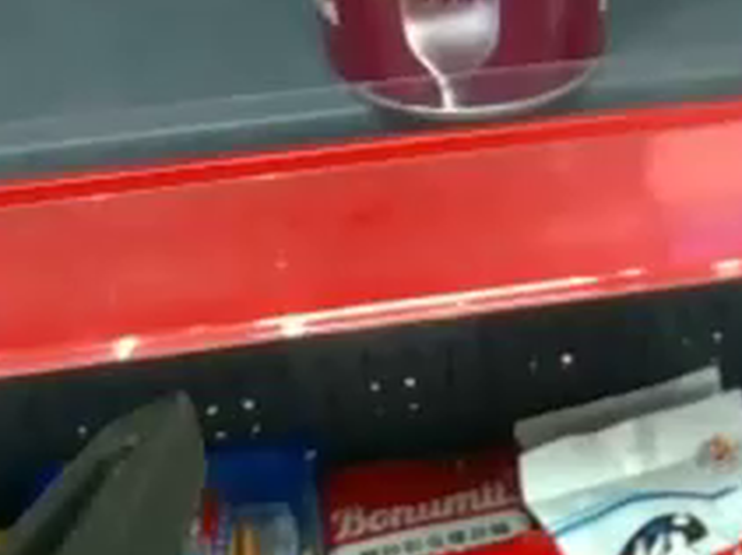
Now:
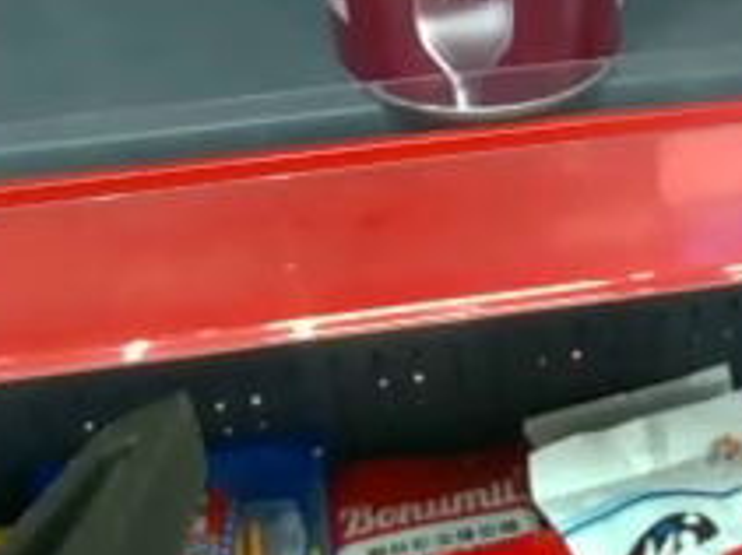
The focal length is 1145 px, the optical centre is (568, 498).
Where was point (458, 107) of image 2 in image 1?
[445, 107]
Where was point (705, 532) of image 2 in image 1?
[694, 533]
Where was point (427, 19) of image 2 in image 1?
[414, 21]
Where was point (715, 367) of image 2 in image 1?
[704, 369]
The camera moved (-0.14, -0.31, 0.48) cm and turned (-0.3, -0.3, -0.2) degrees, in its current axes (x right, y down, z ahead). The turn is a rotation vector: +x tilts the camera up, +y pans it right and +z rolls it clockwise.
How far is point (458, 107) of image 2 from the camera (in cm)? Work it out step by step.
Match in image 1: (445, 107)
Lens distortion: small
Corrected for the turn = (445, 107) rotated by (0.3, 0.3, 0.2) degrees = (452, 100)
Shift in y = 100 - 107 = -7 px, too small to triangulate
Depth by eye ≈ 23.3 cm
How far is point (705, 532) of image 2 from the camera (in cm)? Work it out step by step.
Match in image 1: (694, 533)
Lens distortion: small
Corrected for the turn = (694, 533) rotated by (0.3, 0.3, 0.2) degrees = (700, 527)
Shift in x = 700 - 705 = -5 px, too small to triangulate
Depth by eye ≈ 63.2 cm
